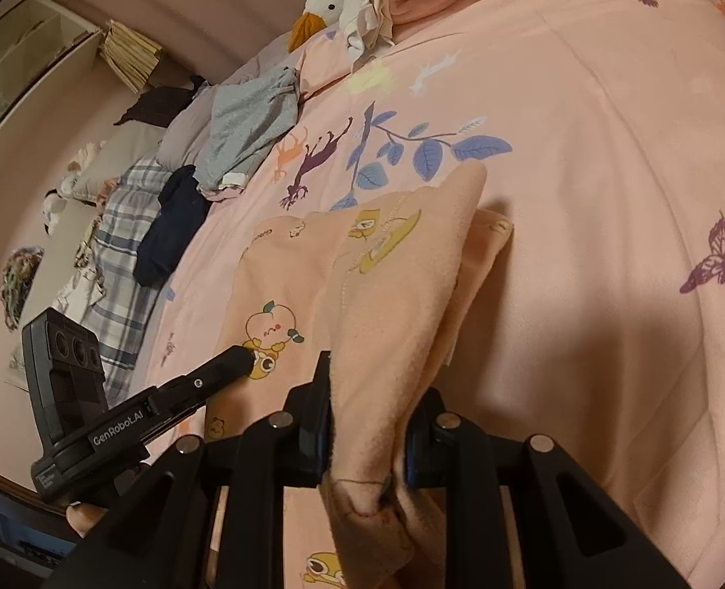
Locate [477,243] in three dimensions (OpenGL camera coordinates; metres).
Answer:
(0.048, 0.021, -0.123)

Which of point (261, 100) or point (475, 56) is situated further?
point (261, 100)

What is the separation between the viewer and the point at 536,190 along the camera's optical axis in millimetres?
131

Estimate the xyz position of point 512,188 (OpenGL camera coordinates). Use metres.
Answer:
(0.079, 0.055, -0.141)

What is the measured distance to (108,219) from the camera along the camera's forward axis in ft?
2.257

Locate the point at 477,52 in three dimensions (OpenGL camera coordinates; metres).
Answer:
(0.110, 0.230, -0.212)

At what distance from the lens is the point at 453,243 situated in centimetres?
9.2

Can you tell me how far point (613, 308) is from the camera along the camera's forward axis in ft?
0.294

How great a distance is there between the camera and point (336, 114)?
345 millimetres

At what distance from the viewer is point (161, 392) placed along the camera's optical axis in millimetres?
134

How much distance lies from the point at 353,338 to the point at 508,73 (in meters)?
0.234

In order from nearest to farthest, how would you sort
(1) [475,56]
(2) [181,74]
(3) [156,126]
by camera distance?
(1) [475,56], (3) [156,126], (2) [181,74]

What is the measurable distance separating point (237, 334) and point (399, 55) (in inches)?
13.94

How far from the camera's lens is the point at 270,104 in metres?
0.450

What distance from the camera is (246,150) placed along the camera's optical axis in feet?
1.555

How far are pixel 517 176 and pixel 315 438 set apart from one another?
6.07 inches

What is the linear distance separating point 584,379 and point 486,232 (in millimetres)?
75

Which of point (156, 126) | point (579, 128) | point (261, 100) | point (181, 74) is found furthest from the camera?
point (181, 74)

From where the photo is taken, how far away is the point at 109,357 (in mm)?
575

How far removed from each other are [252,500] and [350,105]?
0.394 metres

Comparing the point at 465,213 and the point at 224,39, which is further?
the point at 224,39

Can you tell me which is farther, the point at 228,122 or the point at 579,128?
the point at 228,122

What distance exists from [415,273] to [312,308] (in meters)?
0.104
